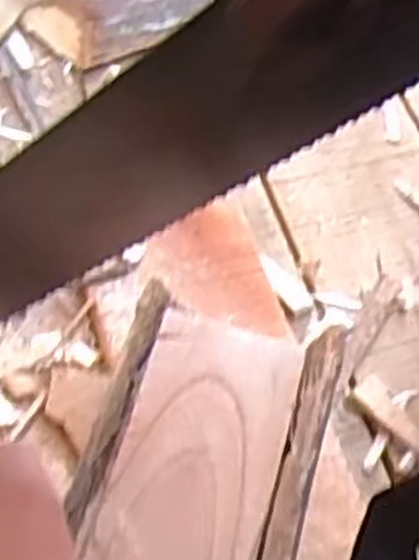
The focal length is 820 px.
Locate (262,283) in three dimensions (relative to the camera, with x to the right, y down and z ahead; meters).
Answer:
(0.027, 0.001, 0.433)

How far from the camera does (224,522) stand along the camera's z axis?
1.006 feet

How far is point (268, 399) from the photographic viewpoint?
0.329 meters

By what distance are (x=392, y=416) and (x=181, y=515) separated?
0.510 feet

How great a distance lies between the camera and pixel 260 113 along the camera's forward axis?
228 millimetres

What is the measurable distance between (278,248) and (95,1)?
0.216m

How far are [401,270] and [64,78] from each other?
0.240 metres

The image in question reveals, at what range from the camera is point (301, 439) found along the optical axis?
32.5 centimetres

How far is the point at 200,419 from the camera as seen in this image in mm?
323

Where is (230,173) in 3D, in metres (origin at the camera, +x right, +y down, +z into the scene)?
(0.006, -0.033, 0.255)

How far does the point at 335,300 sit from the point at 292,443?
0.151 meters

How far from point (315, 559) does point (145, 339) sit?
0.394 ft

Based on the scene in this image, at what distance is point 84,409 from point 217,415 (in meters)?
0.093

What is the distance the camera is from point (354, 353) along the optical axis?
444mm

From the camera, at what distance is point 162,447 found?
12.51 inches

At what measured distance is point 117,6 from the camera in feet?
1.762

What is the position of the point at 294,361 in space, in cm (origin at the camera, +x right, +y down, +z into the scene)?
(3.4, 3.2, 33.5)

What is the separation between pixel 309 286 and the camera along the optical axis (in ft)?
1.516
